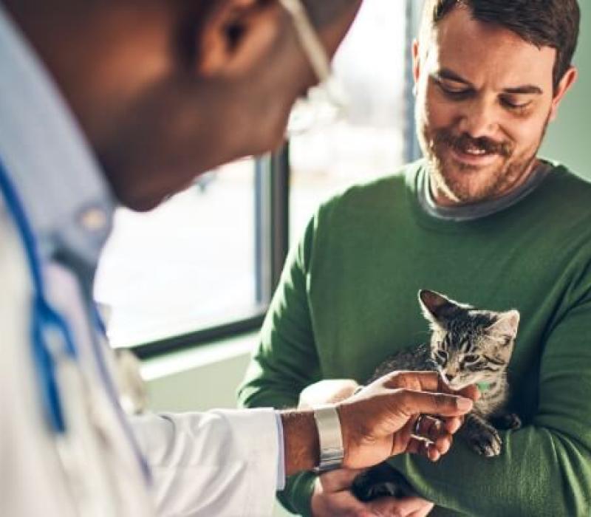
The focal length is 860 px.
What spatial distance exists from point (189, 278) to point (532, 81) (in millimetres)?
1825

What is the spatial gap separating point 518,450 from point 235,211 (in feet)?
6.21

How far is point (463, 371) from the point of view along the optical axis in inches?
49.5

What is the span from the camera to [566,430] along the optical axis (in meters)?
1.15

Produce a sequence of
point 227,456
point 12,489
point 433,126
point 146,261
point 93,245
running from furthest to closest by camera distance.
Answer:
1. point 146,261
2. point 433,126
3. point 227,456
4. point 93,245
5. point 12,489

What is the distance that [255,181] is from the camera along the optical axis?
9.29 ft

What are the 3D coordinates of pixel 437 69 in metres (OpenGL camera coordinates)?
(0.22, 0.29, -1.32)

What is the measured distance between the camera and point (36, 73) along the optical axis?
502mm

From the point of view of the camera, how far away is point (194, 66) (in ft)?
1.85

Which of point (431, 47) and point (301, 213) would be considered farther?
point (301, 213)

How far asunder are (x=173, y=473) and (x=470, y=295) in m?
0.50

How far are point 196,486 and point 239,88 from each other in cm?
69

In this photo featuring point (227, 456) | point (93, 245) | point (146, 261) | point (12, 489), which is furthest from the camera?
point (146, 261)

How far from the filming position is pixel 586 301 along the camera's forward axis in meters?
1.19

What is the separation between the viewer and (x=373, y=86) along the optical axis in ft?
10.0

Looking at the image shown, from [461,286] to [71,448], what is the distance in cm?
88

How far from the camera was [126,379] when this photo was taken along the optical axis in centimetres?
69

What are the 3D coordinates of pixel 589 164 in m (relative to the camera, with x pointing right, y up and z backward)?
(0.71, 0.23, -2.07)

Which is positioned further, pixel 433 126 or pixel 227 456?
pixel 433 126

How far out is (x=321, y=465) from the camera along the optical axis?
1.19 metres

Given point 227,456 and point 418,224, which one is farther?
point 418,224

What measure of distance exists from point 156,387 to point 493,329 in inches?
50.9

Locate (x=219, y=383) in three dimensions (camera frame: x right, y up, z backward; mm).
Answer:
(-218, -358, -2465)
